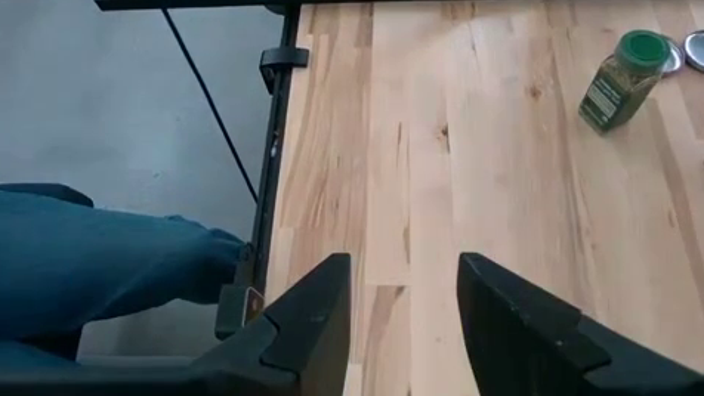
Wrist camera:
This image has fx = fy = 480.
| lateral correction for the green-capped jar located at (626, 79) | right |
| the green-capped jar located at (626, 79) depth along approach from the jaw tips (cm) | 36.1 |
